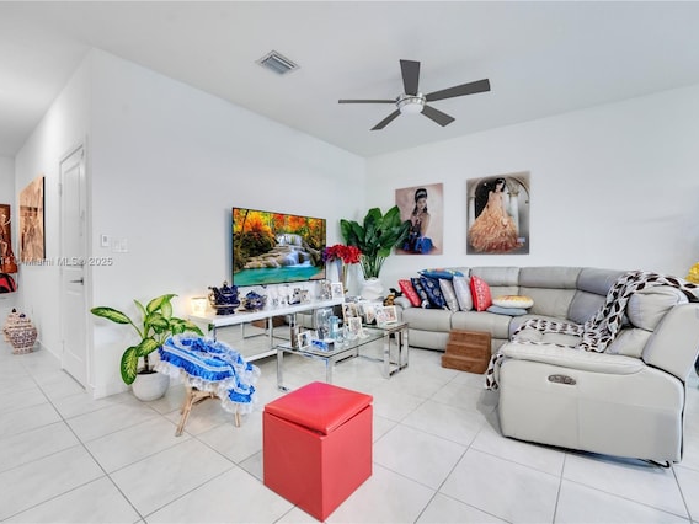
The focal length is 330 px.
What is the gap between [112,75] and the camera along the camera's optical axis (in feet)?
8.90

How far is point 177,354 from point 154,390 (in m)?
0.81

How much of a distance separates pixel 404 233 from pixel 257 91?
2.84m

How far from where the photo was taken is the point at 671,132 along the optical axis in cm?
343

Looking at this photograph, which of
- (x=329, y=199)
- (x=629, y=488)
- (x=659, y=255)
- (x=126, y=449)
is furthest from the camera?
(x=329, y=199)

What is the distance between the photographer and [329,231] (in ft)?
16.4

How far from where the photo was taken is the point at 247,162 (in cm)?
379

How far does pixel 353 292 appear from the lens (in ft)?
18.2

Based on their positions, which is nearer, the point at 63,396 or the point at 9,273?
the point at 63,396

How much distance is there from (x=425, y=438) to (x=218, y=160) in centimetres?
318

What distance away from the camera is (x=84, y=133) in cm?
276

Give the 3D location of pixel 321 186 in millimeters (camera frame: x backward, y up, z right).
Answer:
(-4838, 1107, -406)

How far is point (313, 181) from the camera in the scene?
4681 mm

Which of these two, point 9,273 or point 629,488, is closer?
point 629,488

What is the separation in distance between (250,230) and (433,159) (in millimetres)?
2944

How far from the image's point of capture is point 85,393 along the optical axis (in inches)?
109

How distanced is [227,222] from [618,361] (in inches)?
134

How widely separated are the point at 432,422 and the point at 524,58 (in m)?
3.04

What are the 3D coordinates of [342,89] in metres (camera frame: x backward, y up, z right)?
(-3.33, 1.74, -0.07)

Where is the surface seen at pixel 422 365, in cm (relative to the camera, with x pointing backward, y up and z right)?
(-340, -106, 75)

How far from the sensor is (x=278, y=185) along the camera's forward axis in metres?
4.15

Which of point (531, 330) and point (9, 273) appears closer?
point (531, 330)

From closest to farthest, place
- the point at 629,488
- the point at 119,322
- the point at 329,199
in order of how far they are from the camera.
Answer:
the point at 629,488, the point at 119,322, the point at 329,199
